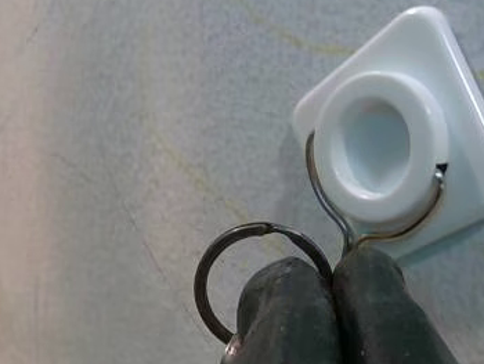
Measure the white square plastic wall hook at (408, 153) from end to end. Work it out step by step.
True size ≈ 4.0 cm
Edges: (358, 50), (447, 234)
Apparent size = √((447 − 358)² + (234 − 50)²) = 204 px
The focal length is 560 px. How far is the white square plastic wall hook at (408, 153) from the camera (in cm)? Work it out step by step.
Distance from the camera = focal length × true size / apparent size = 560 × 4.0 / 204 = 11.0 cm
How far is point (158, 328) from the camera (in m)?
0.17
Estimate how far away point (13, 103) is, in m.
0.22
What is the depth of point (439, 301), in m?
0.11
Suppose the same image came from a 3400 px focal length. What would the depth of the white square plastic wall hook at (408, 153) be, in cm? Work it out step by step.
Distance from the camera = focal length × true size / apparent size = 3400 × 4.0 / 204 = 66.7 cm
